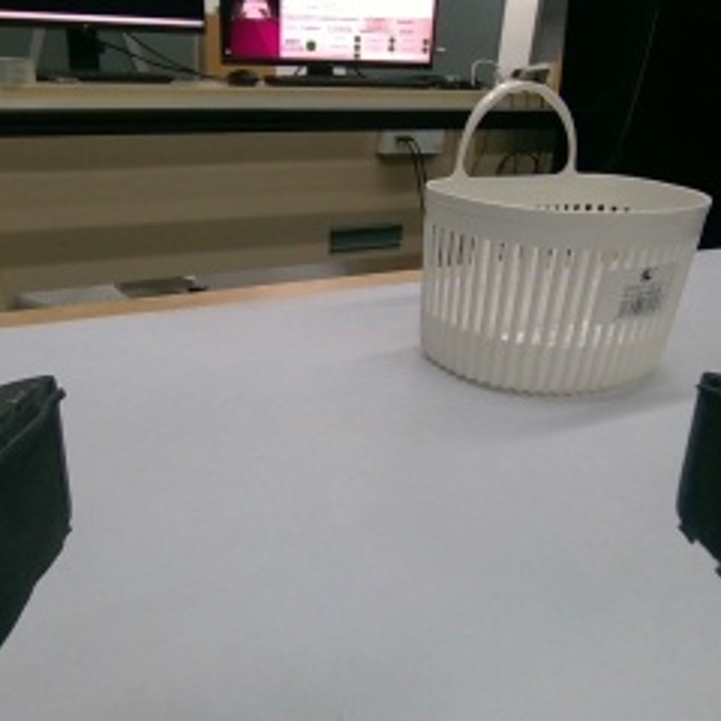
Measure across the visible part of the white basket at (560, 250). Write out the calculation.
Actual size: about 14.3 cm
Edges: (427, 206), (680, 291)
Size in the image = sqrt((680 - 427)^2 + (291 - 206)^2) = 267 px
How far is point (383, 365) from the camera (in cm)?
39.1
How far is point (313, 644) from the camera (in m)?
0.197
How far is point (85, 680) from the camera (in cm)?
18.3
